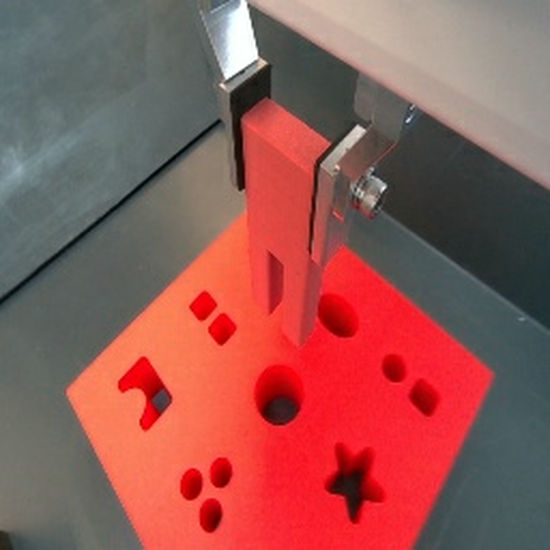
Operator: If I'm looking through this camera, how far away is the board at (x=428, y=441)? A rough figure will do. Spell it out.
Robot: Nine inches
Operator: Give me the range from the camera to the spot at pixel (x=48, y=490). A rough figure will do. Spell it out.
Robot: Eleven inches
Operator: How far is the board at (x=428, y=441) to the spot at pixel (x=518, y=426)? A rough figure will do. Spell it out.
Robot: Four inches
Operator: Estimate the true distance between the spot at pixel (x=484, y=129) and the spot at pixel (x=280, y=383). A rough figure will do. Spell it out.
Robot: Nine inches
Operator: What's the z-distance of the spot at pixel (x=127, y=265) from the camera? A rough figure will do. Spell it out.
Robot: Fifteen inches
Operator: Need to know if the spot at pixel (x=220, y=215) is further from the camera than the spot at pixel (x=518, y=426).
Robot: Yes
